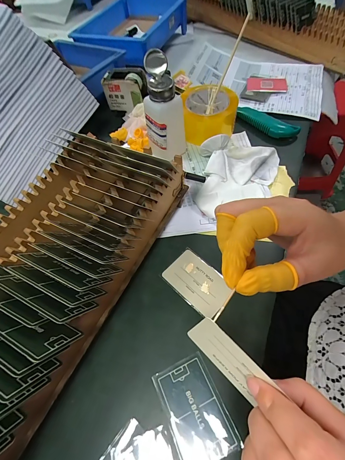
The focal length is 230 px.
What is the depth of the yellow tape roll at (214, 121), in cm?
44.5
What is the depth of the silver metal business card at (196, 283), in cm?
30.5
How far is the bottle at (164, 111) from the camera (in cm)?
37.3
